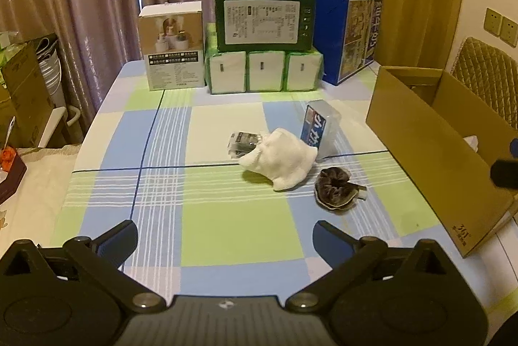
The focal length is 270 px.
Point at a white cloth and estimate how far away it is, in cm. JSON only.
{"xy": [280, 158], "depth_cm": 36.6}
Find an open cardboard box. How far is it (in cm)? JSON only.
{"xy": [431, 158], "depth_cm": 32.8}
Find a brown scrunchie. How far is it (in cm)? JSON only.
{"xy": [336, 187], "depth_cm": 34.7}
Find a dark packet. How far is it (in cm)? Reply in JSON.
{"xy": [242, 142], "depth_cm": 43.2}
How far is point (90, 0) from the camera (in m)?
1.210
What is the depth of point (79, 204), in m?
0.369
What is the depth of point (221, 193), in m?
0.387
